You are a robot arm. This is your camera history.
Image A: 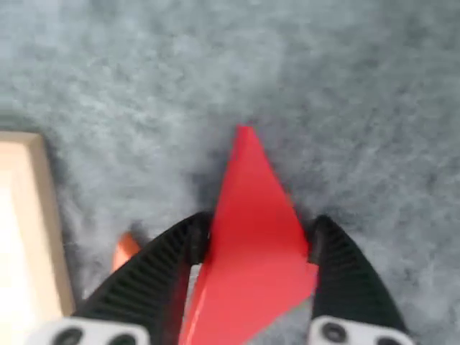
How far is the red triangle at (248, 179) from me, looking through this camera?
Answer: 0.101 m
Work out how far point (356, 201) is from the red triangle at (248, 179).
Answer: 0.038 m
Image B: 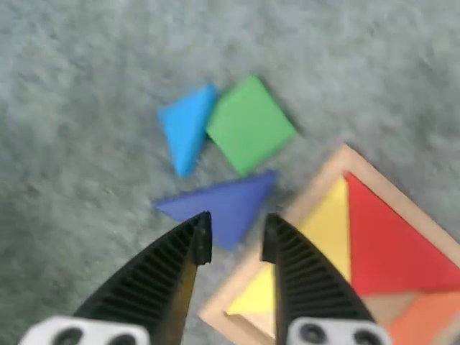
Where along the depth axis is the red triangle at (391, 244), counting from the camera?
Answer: 0.175 m
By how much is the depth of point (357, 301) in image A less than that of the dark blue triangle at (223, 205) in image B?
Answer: 0.083 m
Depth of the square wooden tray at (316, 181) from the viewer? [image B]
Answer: 0.168 m
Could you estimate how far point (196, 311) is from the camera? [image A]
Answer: 0.119 m
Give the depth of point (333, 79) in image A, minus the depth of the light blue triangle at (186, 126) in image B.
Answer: -0.061 m
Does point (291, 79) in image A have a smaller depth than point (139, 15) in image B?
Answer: Yes
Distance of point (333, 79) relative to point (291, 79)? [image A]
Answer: 0.012 m
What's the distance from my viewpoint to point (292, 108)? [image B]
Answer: 0.169 m
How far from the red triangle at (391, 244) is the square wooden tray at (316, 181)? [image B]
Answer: 0.054 m
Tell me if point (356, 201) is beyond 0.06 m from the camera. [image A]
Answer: Yes
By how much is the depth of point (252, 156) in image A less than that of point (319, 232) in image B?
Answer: 0.073 m
